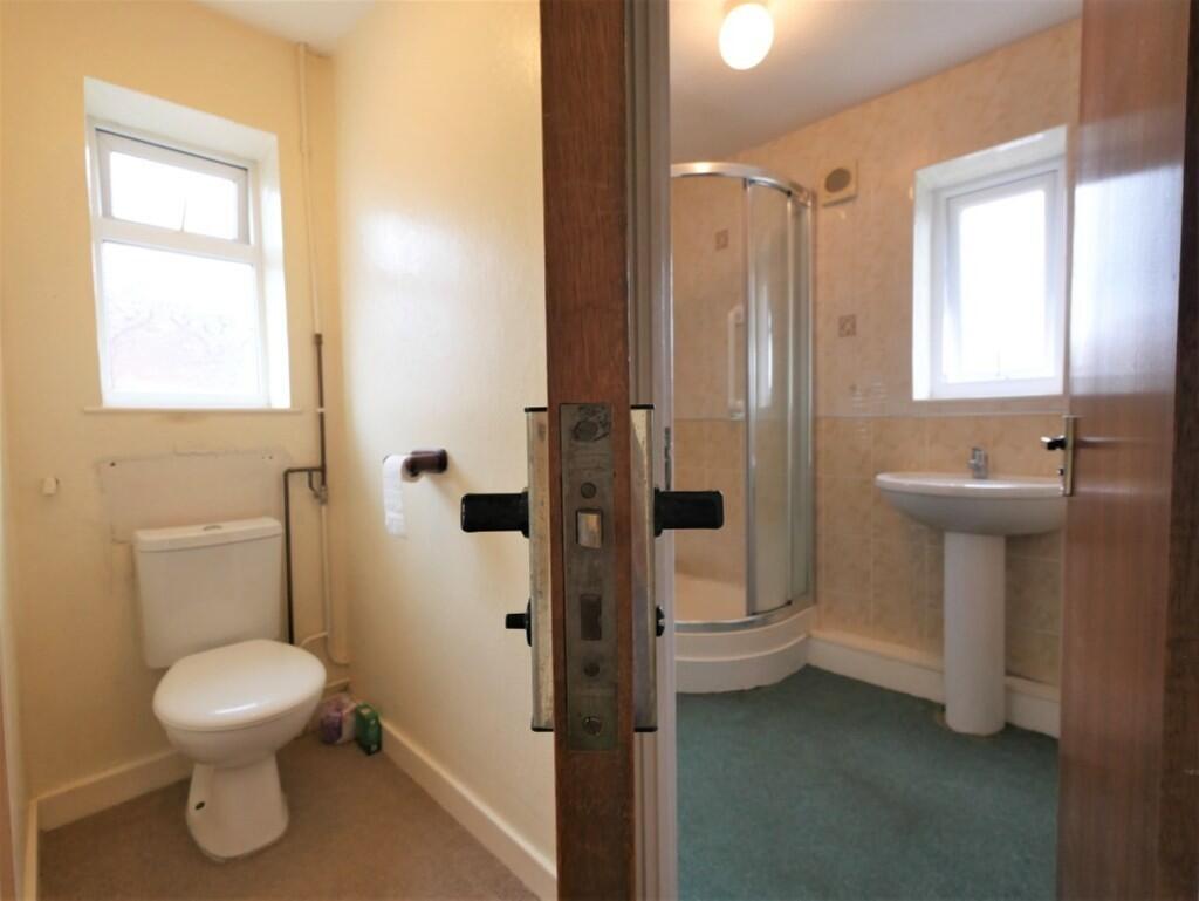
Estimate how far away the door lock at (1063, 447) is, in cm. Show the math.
Edges: (1066, 416), (1065, 496)
Real span ≈ 16.1 cm
Span in the image = √((1066 - 1065)² + (496 - 416)²) = 80 px
Focal length ≈ 550 px
Distance = focal length · real span / span in the image = 550 · 16.1 / 80 = 110.7 cm
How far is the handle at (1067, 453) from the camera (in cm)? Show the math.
Edges: (1065, 416), (1065, 496)
Real span ≈ 16.1 cm
Span in the image = 496 - 416 = 80 px
Distance = focal length · real span / span in the image = 550 · 16.1 / 80 = 110.7 cm
